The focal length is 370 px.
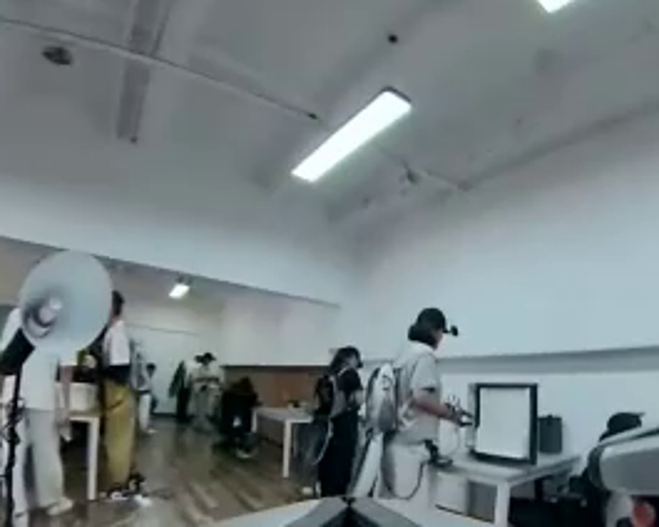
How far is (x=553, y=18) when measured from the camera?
6.356 ft

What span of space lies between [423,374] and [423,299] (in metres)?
1.640

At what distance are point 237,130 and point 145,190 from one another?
106.5 cm

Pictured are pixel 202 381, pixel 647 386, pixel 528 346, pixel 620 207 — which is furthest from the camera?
pixel 202 381

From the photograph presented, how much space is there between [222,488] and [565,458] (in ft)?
10.063

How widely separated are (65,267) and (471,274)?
3.144 meters

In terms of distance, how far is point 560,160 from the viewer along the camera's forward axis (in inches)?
105.56

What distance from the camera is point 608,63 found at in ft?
6.713

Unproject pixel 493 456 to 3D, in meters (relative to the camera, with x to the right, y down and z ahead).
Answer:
(0.967, 1.118, 1.915)

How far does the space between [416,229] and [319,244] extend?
1.159 meters

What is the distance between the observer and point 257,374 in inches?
247.67

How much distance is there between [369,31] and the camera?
7.881 ft

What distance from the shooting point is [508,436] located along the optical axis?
6.114ft

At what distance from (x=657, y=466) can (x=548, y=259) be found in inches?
114.07

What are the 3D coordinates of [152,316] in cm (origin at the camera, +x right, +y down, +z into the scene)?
(-315.2, 90.1, 635.5)

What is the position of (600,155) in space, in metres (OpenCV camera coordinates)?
(1.979, -0.853, 2.408)

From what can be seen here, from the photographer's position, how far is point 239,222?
3.964 meters

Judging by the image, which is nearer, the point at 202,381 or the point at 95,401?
the point at 95,401

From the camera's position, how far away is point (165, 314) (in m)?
6.475

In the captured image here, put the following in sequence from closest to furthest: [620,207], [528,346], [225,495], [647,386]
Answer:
1. [647,386]
2. [620,207]
3. [528,346]
4. [225,495]

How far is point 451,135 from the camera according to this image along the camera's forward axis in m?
3.117

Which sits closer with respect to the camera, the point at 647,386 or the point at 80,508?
the point at 647,386

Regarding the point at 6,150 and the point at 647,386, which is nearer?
the point at 647,386
